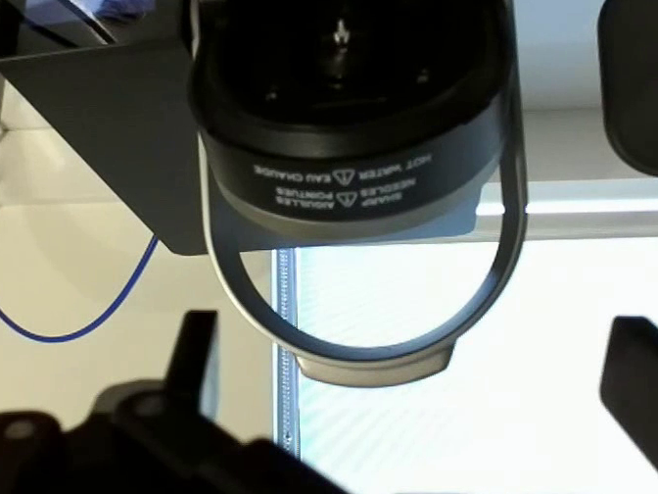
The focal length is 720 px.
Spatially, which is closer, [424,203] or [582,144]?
[424,203]

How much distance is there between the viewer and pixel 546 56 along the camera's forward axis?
86.2 centimetres

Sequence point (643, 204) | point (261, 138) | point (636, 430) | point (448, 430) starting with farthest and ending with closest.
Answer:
point (643, 204) > point (448, 430) > point (261, 138) > point (636, 430)

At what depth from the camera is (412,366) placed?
286 mm

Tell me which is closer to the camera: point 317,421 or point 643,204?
point 317,421

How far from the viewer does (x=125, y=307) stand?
2.891 ft

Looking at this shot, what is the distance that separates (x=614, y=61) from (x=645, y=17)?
0.093 feet

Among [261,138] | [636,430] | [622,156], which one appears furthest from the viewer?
[622,156]

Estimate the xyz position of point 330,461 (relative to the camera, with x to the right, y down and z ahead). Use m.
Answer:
(0.001, 0.270, 0.902)

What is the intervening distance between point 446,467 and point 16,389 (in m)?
0.539

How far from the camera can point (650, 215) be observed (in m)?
1.011

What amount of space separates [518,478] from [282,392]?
12.21 inches

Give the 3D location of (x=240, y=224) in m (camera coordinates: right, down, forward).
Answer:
(-0.037, -0.009, 0.295)

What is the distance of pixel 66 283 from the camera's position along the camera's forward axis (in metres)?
0.883

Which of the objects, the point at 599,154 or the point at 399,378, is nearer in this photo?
the point at 399,378

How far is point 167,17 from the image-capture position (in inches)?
10.78

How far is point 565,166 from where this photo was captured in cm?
97.6

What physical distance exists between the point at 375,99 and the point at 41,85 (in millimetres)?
152

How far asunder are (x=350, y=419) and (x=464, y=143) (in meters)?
0.744

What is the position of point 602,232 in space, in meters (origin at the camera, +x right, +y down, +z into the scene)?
(0.370, -0.019, 1.012)

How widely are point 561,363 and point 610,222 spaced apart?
0.687ft

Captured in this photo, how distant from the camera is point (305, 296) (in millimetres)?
976

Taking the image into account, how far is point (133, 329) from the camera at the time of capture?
872mm
